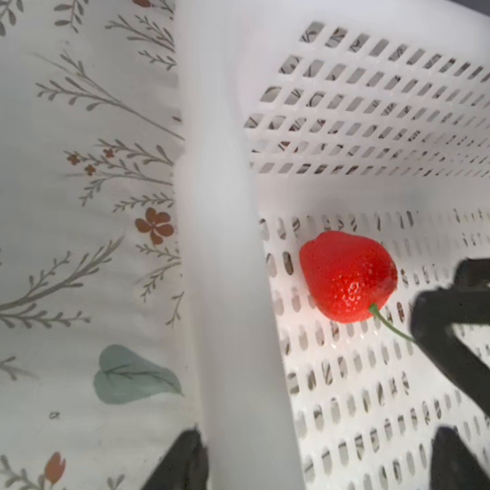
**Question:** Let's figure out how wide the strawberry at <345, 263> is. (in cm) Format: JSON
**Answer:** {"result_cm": 3.8}

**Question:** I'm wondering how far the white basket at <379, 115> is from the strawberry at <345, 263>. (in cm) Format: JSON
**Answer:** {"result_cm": 6.2}

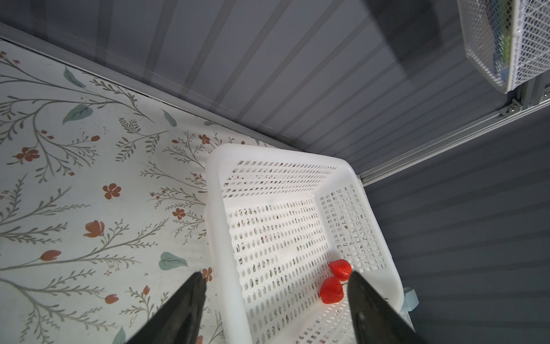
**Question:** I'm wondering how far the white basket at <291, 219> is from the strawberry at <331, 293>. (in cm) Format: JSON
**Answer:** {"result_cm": 13.7}

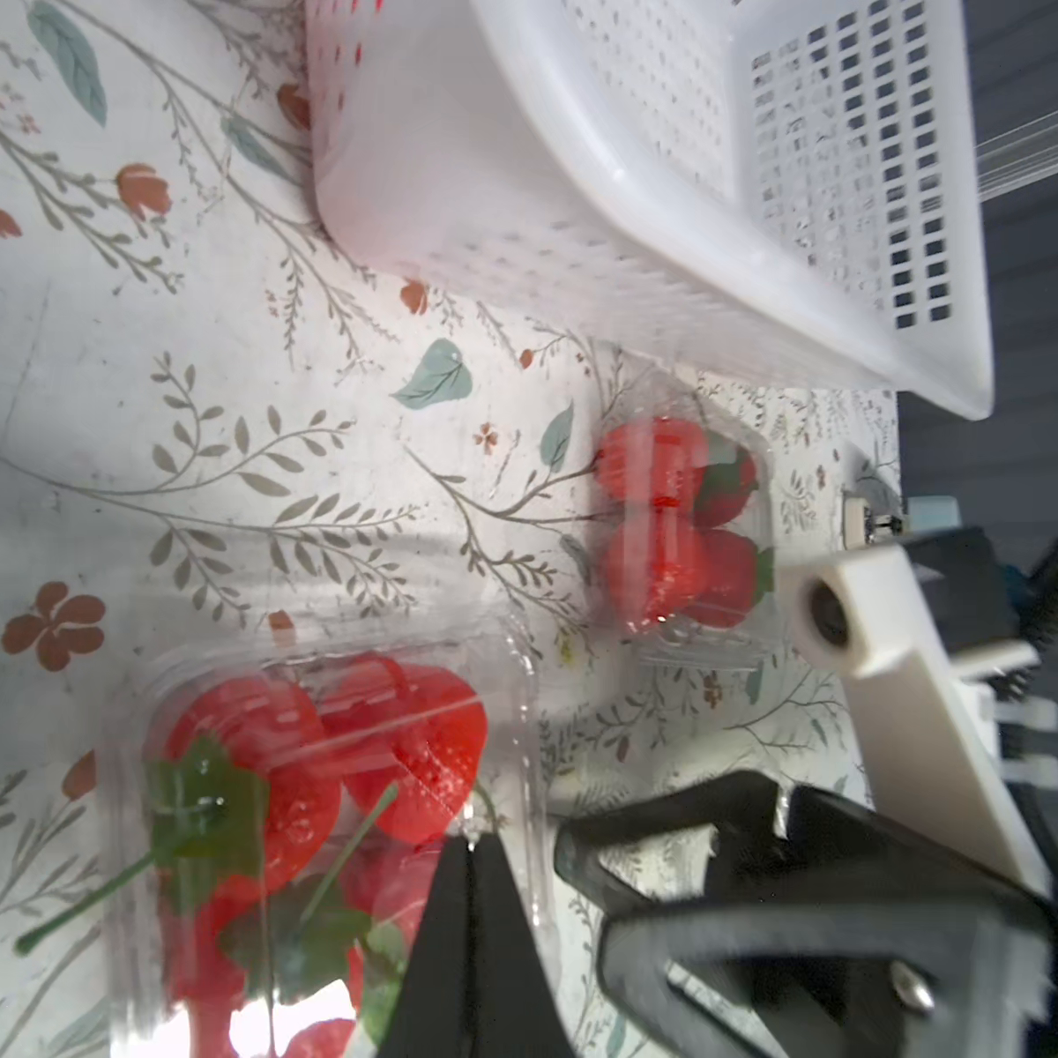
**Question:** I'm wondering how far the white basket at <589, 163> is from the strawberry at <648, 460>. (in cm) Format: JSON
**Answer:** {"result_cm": 15.0}

